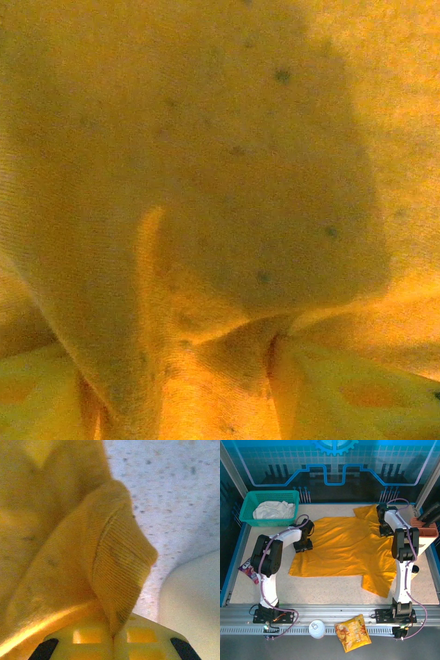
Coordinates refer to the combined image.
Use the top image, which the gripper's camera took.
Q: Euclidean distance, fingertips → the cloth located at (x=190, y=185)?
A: 4.4 centimeters in a straight line.
